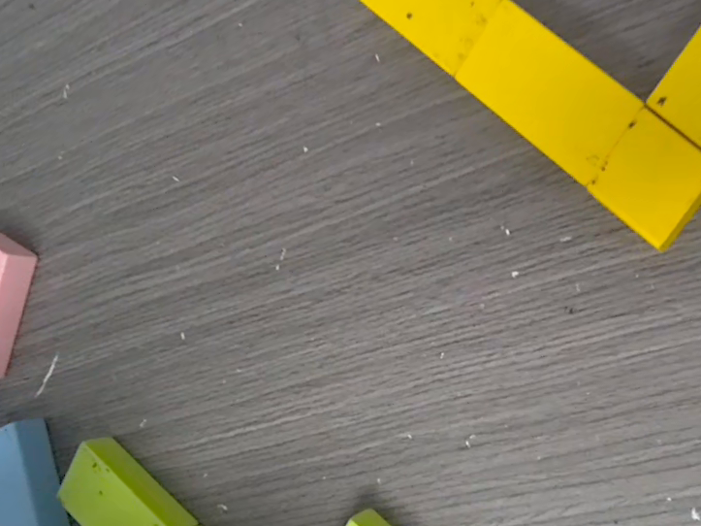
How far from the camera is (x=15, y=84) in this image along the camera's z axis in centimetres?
38.6

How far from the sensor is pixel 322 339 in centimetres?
27.3

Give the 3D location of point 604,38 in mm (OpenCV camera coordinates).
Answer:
(86, -72, 214)

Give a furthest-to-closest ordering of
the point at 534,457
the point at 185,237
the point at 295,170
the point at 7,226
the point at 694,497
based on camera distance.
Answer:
1. the point at 7,226
2. the point at 185,237
3. the point at 295,170
4. the point at 534,457
5. the point at 694,497

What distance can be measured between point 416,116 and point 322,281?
0.234ft

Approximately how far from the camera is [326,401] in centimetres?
27.0

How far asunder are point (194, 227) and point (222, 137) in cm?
3.8

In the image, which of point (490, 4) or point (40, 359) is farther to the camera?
point (40, 359)

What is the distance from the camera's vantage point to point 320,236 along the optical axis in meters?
0.28

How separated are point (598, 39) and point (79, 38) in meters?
0.25

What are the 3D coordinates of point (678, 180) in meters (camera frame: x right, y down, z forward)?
(0.099, -0.025, 0.184)

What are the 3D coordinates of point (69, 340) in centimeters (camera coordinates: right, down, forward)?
(-12.6, 3.6, 35.8)

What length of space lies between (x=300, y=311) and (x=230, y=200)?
5.6 centimetres

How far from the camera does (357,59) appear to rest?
0.27 metres

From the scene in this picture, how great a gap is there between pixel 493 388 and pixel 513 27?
0.12 m

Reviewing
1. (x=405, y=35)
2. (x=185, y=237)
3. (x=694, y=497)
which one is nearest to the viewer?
(x=694, y=497)

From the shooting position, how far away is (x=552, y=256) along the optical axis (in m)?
0.22

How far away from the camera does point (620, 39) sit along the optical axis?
21.1 centimetres

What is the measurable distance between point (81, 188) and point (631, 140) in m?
0.26

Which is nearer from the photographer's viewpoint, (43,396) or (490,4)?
(490,4)

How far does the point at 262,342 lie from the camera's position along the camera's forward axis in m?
0.29

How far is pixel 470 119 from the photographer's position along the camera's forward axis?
24.2 cm
